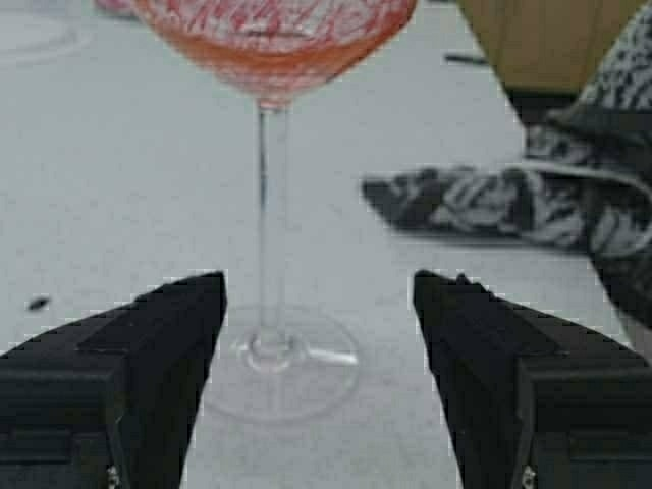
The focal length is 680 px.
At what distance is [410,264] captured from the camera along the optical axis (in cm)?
29.1

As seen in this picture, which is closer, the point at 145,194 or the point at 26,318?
the point at 26,318

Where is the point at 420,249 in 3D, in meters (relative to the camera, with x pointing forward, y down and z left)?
(0.303, -0.007, -0.041)

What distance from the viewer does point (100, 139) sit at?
411mm

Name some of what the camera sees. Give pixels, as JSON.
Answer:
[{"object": "stem", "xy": [270, 204]}]

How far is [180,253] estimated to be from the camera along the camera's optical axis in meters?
0.295

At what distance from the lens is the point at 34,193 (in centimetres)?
34.4

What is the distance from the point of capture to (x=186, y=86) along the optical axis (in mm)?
512

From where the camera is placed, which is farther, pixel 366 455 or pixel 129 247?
pixel 129 247

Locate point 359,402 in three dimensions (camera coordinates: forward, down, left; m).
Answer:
(0.216, 0.045, -0.010)

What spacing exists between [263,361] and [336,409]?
0.034m

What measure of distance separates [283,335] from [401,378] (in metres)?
0.047

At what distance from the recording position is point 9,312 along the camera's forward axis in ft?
0.832

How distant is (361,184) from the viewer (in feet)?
1.177

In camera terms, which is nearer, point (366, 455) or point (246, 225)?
point (366, 455)

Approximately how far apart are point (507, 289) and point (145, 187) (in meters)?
0.193

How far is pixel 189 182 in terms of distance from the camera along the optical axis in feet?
1.176

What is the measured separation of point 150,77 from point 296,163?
21.0 cm
